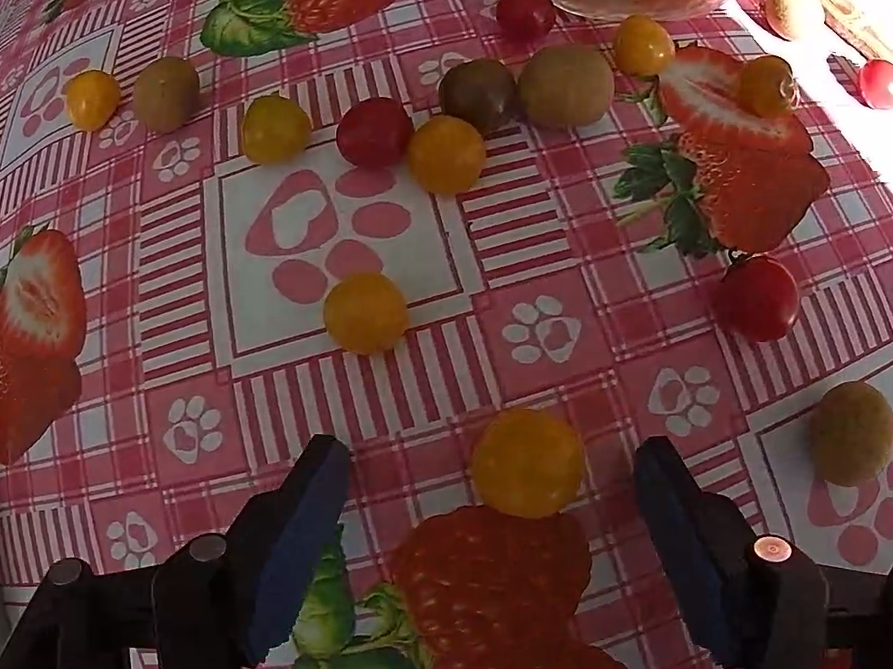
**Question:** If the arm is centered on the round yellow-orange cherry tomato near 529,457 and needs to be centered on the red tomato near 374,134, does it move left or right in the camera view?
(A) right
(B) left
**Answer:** (B) left

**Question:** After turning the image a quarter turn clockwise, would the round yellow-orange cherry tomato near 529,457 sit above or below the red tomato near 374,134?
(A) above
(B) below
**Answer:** (B) below

